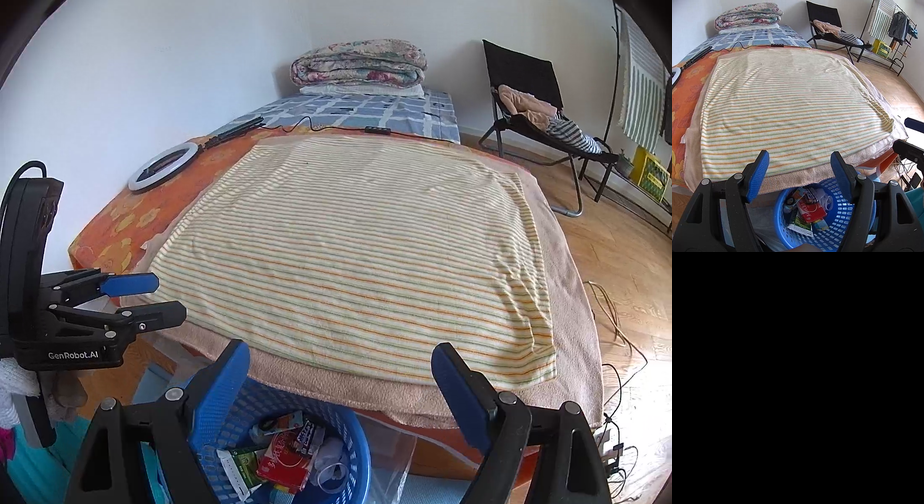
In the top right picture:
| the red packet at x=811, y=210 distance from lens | 34cm |
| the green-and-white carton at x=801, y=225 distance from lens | 29cm |
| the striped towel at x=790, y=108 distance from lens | 27cm |
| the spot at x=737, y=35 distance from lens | 74cm |
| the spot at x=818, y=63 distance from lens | 43cm |
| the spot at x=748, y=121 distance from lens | 23cm |
